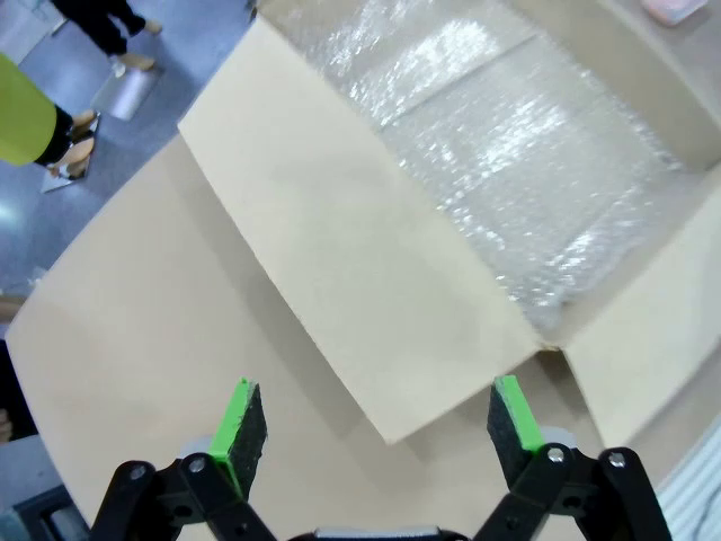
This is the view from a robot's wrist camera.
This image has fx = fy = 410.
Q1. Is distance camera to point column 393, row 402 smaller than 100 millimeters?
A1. No.

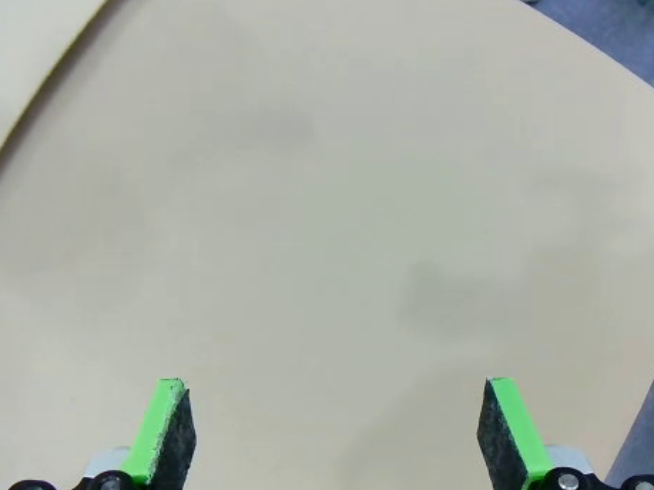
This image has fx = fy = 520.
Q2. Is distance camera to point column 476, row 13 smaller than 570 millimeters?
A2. Yes.

